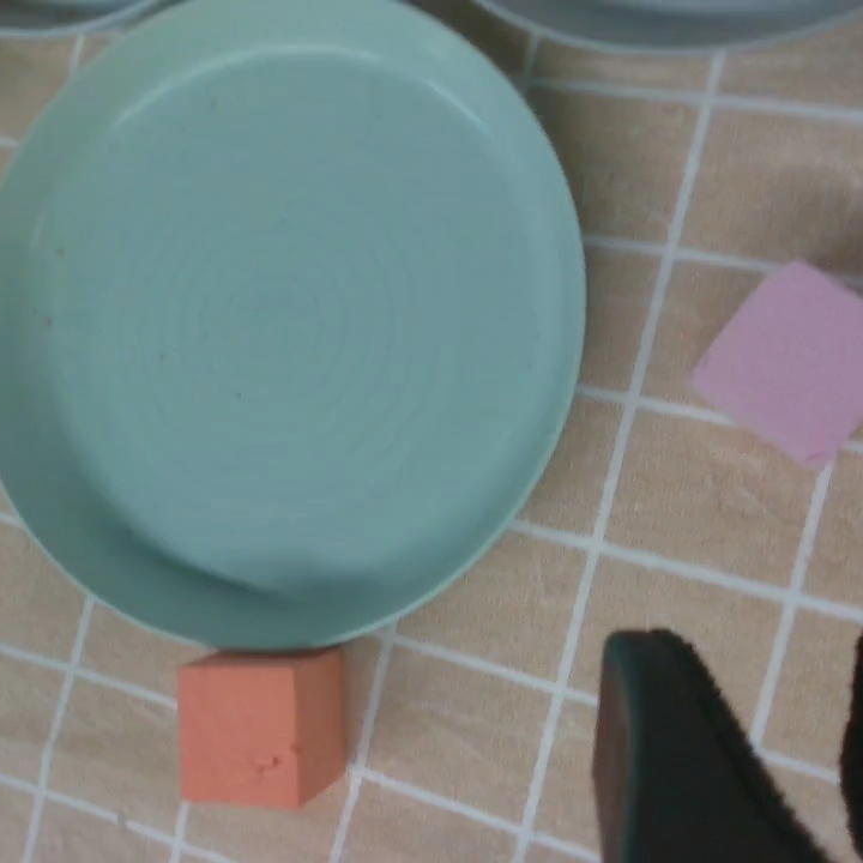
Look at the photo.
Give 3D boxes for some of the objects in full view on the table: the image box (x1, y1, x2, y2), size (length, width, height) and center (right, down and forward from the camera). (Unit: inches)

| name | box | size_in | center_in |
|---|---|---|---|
| orange block | [179, 647, 346, 809] | [1.5, 1.4, 1.4] | [-1.7, 3.1, 11.5] |

